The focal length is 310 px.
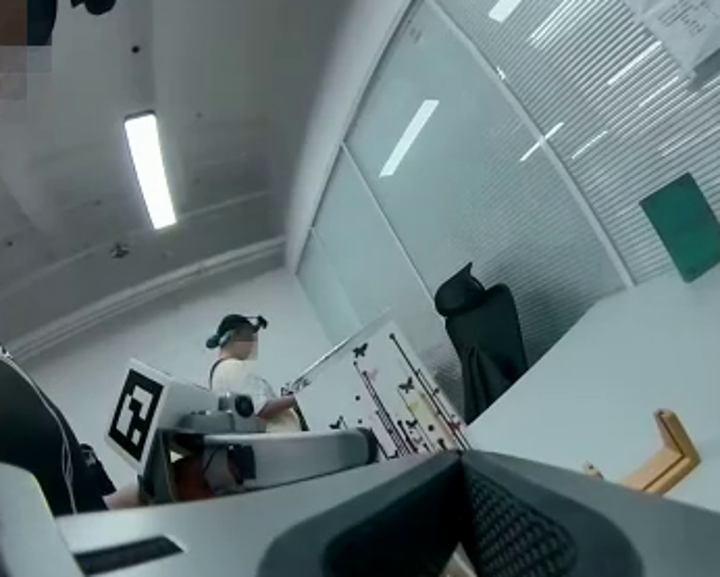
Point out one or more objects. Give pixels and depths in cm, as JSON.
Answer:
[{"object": "holder", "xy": [660, 457], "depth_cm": 18.7}]

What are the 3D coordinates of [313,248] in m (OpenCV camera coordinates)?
(-0.485, -0.403, 3.361)

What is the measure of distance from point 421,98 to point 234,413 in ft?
5.457

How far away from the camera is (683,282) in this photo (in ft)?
1.770

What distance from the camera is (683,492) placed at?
0.150 m

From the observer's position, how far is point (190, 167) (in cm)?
340.9

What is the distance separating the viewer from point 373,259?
237.3 cm

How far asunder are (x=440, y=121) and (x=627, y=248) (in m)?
1.054

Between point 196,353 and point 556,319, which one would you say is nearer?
point 556,319

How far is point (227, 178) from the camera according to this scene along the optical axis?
379.0 centimetres

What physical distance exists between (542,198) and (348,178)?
1.523 meters

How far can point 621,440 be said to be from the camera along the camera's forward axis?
0.937 feet

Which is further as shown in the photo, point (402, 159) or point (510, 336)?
point (402, 159)

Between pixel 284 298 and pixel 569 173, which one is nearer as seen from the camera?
pixel 569 173

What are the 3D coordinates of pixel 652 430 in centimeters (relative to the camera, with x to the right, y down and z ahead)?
(34.7, 18.1, 25.3)

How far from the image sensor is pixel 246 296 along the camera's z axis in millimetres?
4087

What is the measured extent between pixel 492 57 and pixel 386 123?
806mm

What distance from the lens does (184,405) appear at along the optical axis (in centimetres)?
21.4
